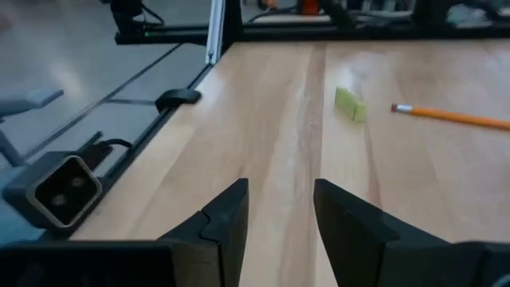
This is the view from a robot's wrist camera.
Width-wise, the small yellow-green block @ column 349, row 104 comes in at 23 millimetres.
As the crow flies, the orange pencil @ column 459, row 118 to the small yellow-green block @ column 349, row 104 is 110 millimetres.
